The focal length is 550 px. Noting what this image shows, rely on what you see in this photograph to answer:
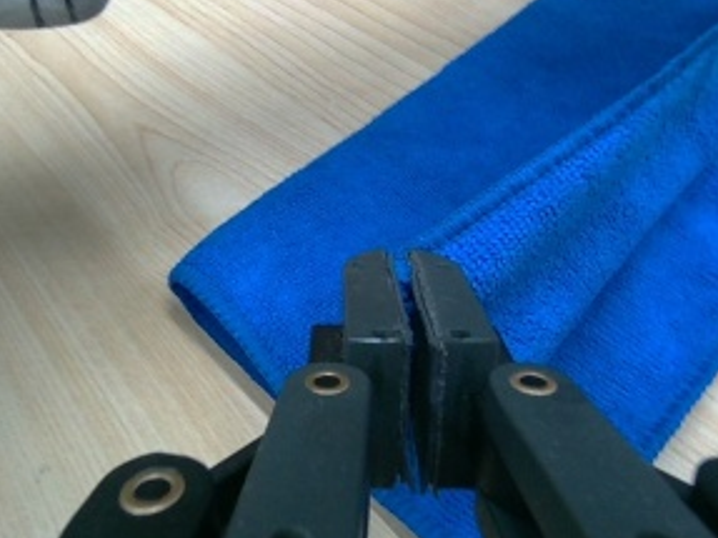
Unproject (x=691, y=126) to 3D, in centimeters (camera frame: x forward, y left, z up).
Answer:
(18.1, -11.0, 4.7)

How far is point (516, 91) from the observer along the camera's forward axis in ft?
0.699

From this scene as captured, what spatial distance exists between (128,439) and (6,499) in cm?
3.5

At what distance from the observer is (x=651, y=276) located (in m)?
0.166

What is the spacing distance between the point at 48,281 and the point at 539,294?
0.160m

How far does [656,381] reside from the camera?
5.34 inches

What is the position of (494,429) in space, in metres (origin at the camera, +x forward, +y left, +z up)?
(0.067, -0.016, -0.019)

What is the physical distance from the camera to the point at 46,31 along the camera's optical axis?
0.272m

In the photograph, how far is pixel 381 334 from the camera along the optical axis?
7.8 centimetres

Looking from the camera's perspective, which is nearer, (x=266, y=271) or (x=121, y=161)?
(x=266, y=271)

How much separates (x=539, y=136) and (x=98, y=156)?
173mm

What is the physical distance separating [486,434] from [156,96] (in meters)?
0.221

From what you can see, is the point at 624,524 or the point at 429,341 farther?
the point at 429,341

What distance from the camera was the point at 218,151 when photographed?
21.6 cm

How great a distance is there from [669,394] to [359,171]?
11.4 cm

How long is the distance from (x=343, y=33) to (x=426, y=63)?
0.148ft

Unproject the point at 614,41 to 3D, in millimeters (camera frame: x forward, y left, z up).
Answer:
(226, -106, 95)

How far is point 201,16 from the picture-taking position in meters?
0.272

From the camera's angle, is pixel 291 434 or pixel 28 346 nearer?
pixel 291 434

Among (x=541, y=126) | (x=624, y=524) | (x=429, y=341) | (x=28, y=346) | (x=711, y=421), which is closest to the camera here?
(x=624, y=524)

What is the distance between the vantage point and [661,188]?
0.170m

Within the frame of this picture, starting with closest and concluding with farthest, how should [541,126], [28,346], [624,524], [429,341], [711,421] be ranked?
[624,524] → [429,341] → [711,421] → [28,346] → [541,126]

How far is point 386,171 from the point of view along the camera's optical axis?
189 millimetres
